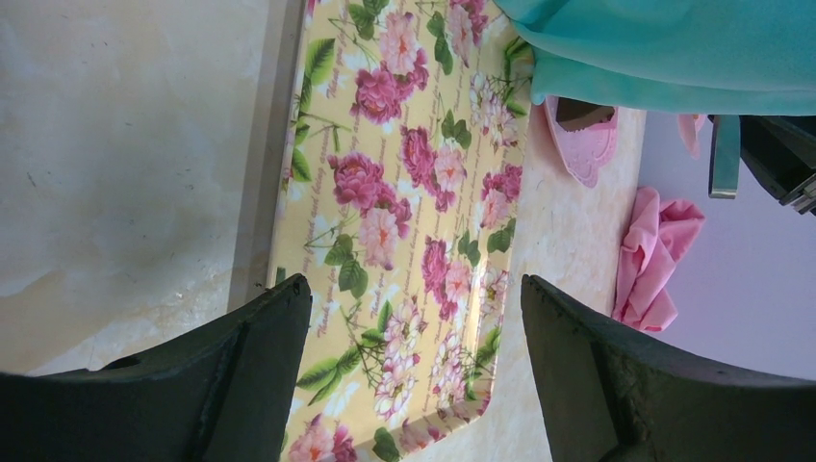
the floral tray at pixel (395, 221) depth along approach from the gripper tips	0.08 m
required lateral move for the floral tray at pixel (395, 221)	left
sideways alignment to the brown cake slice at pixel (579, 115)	0.16 m to the right
